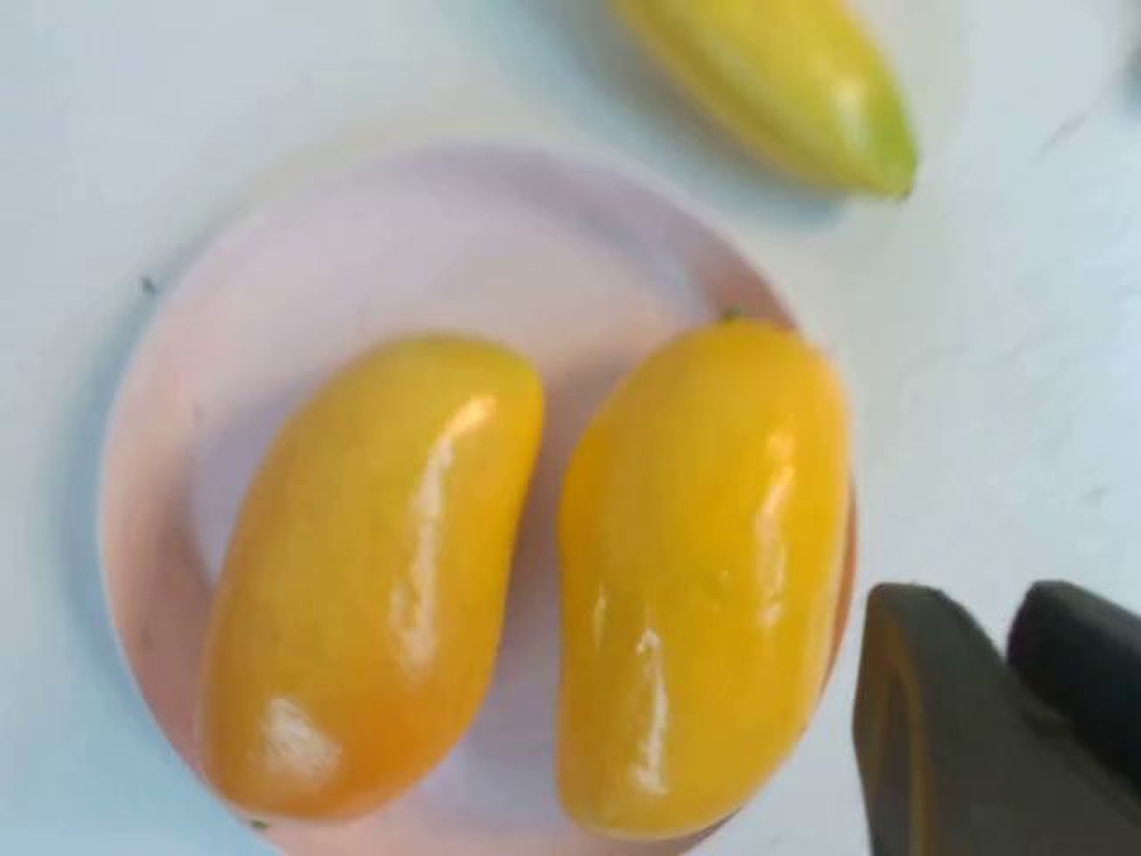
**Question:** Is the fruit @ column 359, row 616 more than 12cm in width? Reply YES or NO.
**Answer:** NO

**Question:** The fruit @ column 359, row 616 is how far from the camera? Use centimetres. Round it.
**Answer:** about 23cm

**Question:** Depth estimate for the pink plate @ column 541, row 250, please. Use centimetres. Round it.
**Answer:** about 27cm

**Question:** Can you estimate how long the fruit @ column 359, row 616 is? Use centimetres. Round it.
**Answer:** about 11cm

